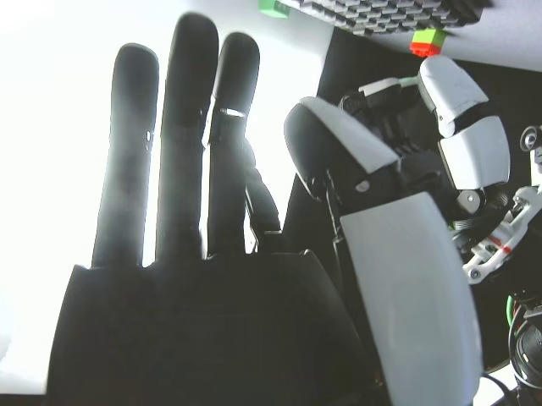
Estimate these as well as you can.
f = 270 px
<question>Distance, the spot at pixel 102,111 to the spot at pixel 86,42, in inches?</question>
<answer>3.3 inches</answer>
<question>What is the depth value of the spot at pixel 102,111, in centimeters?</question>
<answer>35.8 centimeters</answer>
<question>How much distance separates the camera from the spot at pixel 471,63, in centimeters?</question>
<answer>51.2 centimeters</answer>
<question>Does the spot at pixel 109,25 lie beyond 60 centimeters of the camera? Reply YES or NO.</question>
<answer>NO</answer>
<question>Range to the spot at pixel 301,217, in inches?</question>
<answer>27.5 inches</answer>
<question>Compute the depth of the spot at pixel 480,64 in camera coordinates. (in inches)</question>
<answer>19.8 inches</answer>
